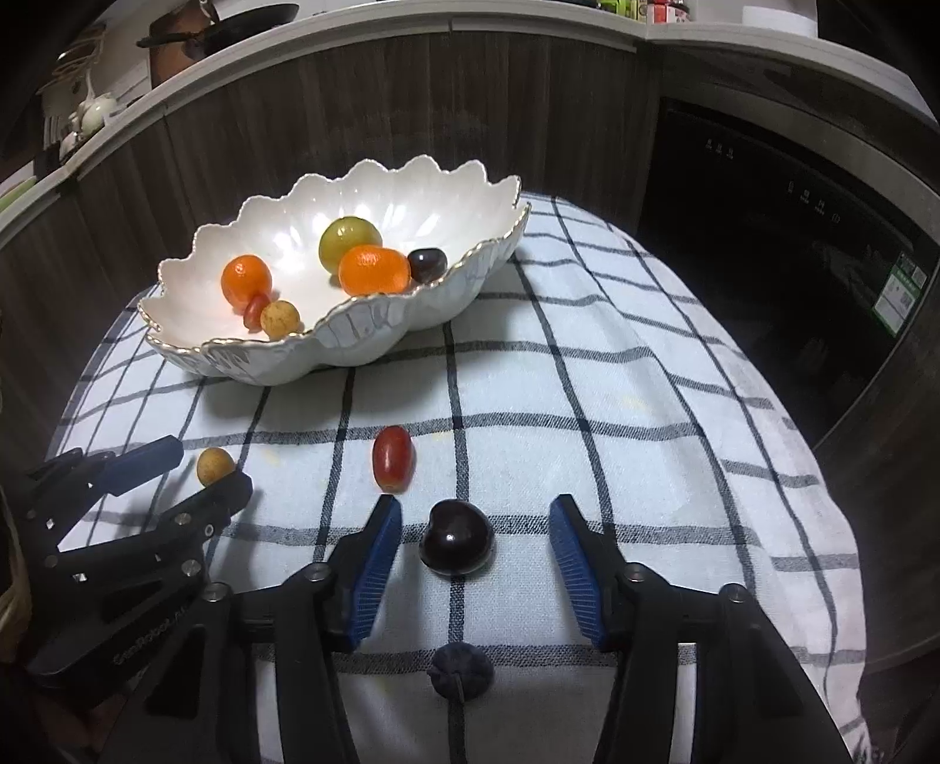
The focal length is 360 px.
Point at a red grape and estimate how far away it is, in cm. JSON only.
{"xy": [392, 466], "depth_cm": 14.8}
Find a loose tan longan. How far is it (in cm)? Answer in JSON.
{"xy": [215, 466], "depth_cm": 14.2}
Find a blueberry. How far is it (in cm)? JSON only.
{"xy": [460, 673], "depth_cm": 9.3}
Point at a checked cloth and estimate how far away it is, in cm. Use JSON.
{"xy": [617, 424], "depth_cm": 16.7}
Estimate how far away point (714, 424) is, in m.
0.160
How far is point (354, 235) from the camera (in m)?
0.222
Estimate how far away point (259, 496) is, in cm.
15.0
